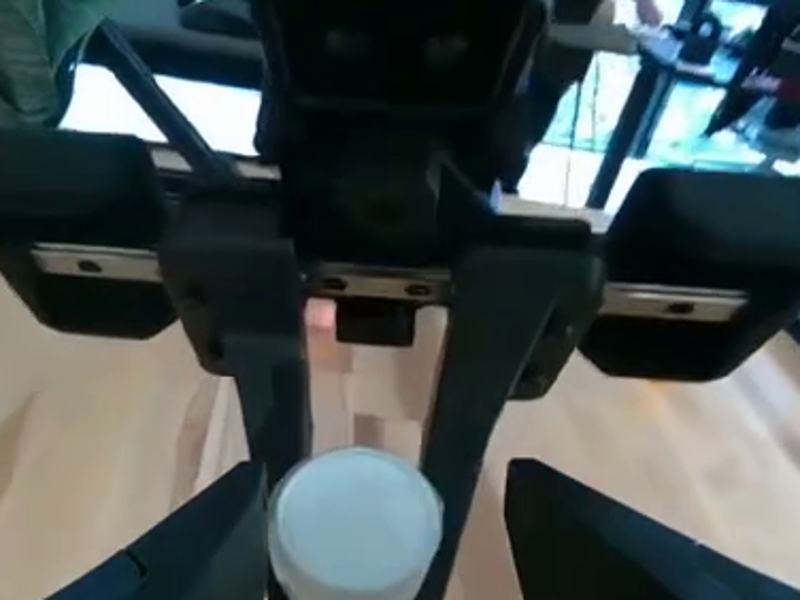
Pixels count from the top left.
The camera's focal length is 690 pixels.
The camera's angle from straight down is 59 degrees.
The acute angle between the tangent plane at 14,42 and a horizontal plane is 88 degrees.
